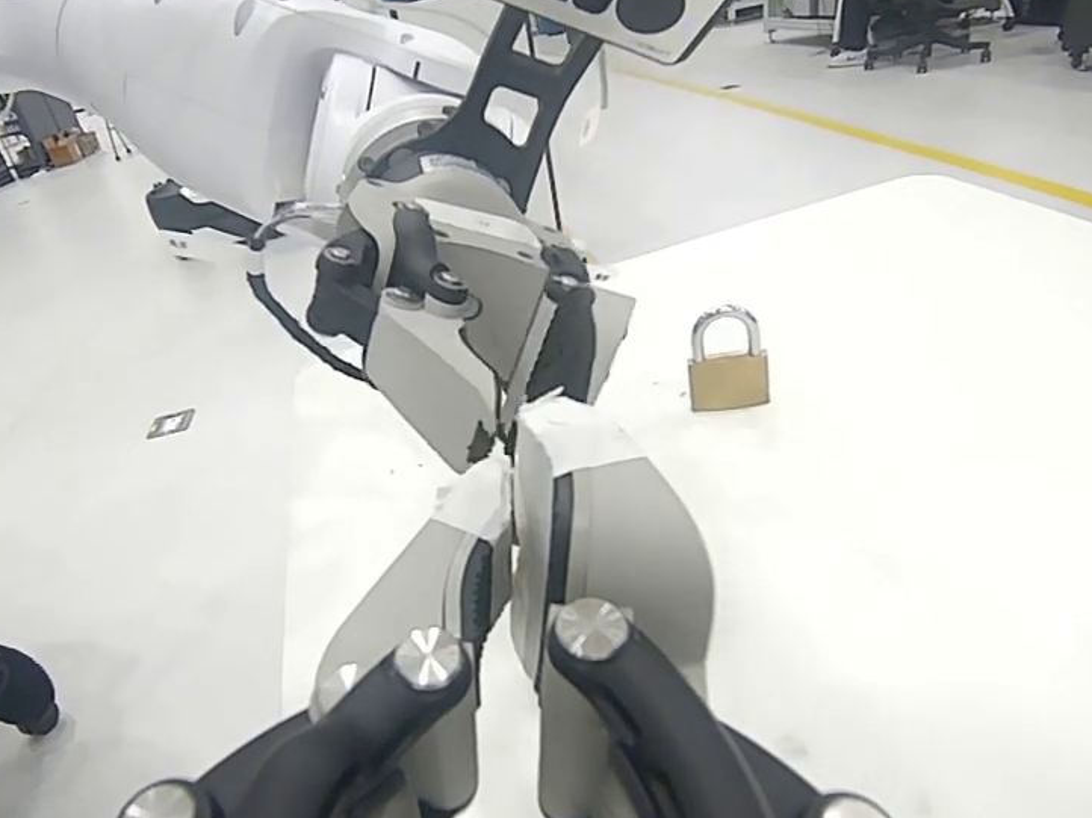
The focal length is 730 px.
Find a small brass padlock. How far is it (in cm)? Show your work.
Location: (731, 377)
Edge pixels: (691, 358), (766, 358)
Span in the image = 766 - 691 = 75 px
Physical span ≈ 4.1 cm
Depth = focal length × physical span / span in the image = 730 × 4.1 / 75 = 39.9 cm
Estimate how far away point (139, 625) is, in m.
1.348
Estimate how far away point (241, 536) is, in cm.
153.4
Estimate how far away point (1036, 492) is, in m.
0.316
